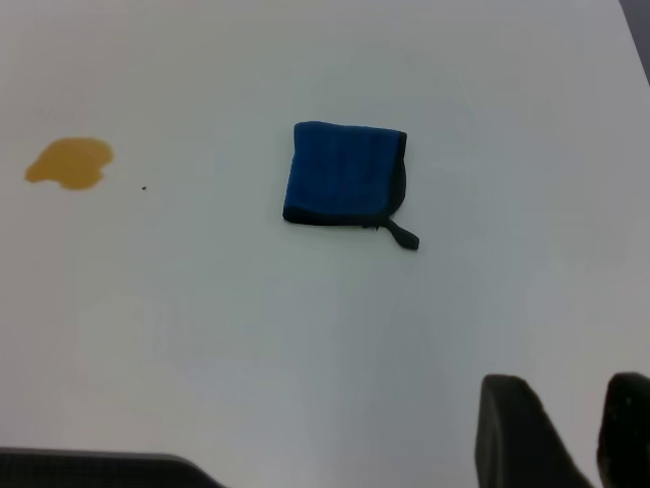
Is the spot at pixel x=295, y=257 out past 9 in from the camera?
Yes
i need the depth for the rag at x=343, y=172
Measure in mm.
Approximately 574 mm.
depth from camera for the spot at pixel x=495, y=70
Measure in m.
Its depth is about 0.670 m.
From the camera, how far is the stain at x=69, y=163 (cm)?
It's roughly 59.9 cm from the lens.
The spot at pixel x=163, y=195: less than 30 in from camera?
Yes
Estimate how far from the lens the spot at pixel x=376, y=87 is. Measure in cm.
Estimated at 65.5 cm.
